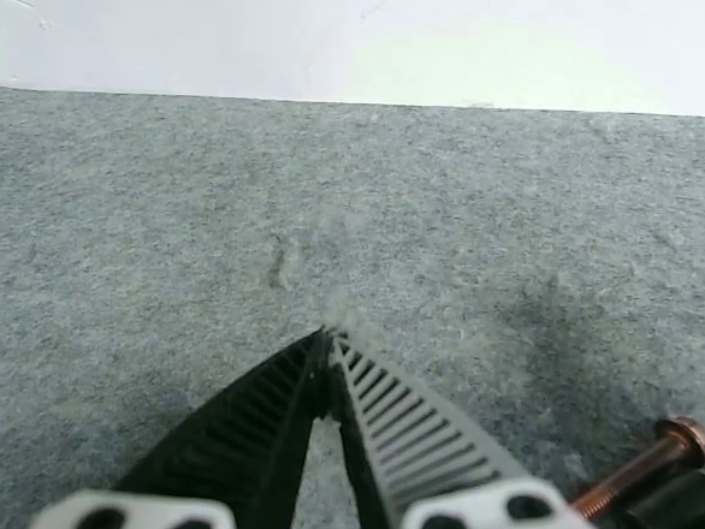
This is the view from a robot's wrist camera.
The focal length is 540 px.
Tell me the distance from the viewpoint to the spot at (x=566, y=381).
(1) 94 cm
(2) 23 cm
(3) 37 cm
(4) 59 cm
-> (2)
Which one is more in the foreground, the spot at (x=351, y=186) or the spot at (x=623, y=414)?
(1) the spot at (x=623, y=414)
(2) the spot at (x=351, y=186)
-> (1)
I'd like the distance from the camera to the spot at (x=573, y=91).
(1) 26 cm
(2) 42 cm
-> (2)
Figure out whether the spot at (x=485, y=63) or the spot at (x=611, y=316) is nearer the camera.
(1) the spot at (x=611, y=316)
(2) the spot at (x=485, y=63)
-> (1)
